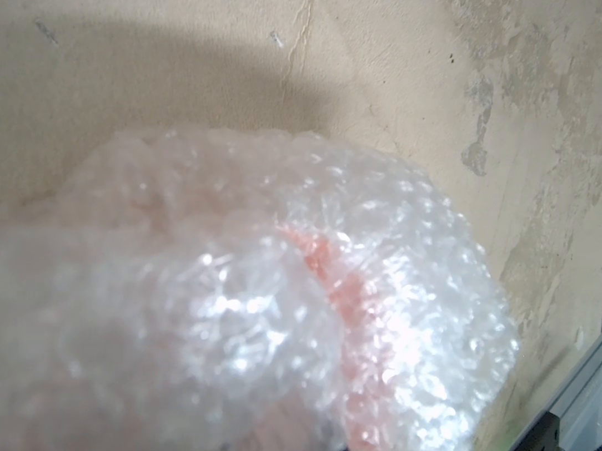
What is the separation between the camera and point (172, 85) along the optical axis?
0.11 meters

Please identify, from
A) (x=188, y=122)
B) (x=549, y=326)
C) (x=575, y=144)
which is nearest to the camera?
(x=188, y=122)

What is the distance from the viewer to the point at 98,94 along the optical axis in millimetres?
100

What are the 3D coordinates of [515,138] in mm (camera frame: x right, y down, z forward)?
(152, -60, 274)

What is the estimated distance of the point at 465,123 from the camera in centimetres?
22.9

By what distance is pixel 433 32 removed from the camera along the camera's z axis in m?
0.19

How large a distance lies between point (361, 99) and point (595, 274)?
1.482ft

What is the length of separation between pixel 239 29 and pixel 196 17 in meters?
0.02

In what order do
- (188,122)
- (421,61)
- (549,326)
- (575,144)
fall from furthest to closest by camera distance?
(549,326)
(575,144)
(421,61)
(188,122)

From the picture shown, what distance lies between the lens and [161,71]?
0.11m

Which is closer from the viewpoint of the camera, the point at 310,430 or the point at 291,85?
the point at 310,430

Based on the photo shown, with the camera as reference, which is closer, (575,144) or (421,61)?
(421,61)

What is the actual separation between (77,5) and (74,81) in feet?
0.06

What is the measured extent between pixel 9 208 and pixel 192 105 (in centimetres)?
5.9

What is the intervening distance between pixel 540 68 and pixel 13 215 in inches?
12.93

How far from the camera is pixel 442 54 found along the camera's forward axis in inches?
7.89

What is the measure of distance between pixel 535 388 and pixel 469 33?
348mm

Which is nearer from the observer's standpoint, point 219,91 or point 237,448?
point 237,448

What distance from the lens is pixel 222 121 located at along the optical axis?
5.00 inches

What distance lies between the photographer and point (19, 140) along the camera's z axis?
9.2cm

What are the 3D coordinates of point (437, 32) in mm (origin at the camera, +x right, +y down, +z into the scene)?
(71, -96, 194)

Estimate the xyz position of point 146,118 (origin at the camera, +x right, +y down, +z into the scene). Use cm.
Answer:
(-4.8, -3.1, 11.0)

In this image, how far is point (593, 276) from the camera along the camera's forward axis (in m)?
0.47
